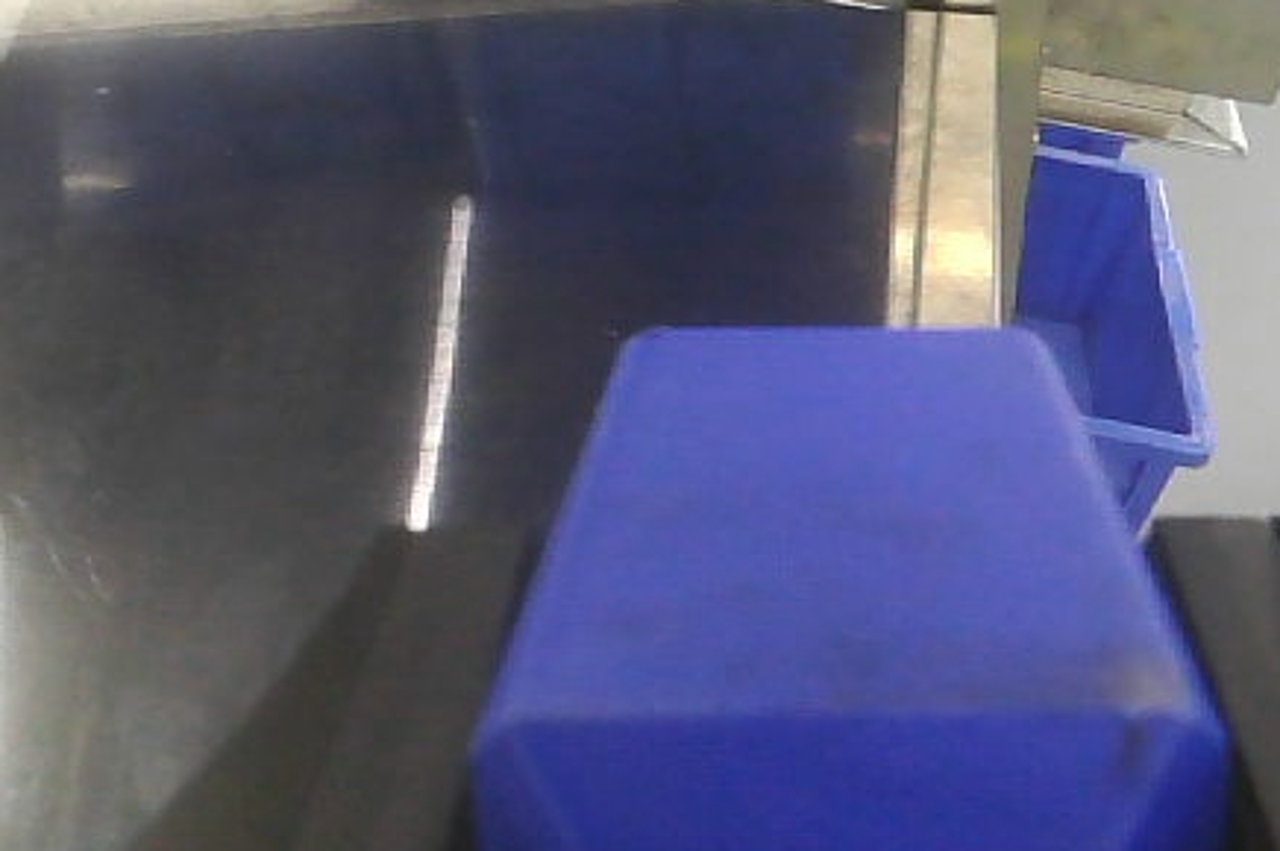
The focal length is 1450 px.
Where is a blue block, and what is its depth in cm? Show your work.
Position in the image: (852, 705)
Edge pixels: (509, 654), (1184, 654)
Apparent span = 1184 − 509 = 675 px
Real span ≈ 3.6 cm
Depth = focal length × real span / apparent span = 1450 × 3.6 / 675 = 7.7 cm
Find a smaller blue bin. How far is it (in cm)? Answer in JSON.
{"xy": [1108, 300], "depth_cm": 116.6}
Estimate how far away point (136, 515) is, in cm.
39.7
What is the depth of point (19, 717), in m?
0.343
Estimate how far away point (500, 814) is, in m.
0.073
